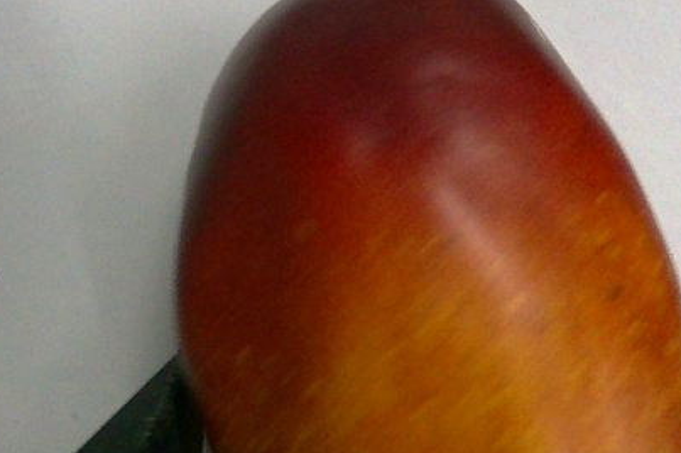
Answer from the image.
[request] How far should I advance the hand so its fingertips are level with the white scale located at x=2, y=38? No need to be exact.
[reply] Approximately 4 centimeters.
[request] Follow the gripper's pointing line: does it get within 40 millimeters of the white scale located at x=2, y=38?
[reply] no
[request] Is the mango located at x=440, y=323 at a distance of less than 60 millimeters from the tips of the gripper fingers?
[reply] yes
